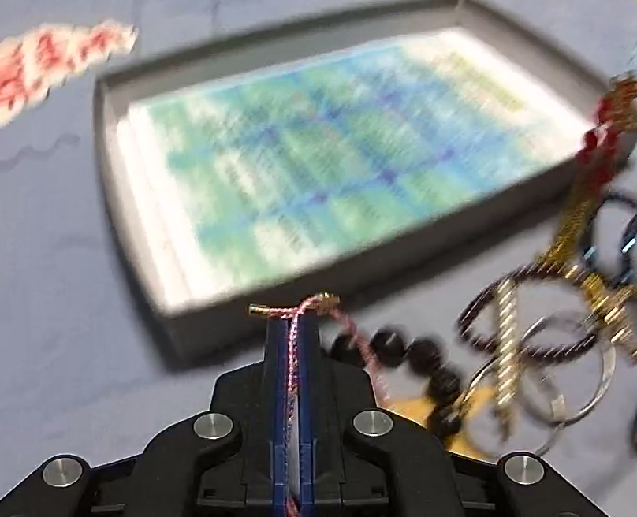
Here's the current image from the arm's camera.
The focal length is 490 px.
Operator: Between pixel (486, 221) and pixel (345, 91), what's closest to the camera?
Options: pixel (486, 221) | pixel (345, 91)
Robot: pixel (486, 221)
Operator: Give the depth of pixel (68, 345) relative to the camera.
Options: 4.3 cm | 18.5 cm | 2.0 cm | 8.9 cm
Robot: 18.5 cm
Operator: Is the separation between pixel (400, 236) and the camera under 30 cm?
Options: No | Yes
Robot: Yes
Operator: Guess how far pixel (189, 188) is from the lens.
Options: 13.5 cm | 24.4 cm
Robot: 24.4 cm
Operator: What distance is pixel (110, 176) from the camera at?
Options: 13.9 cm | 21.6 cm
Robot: 21.6 cm
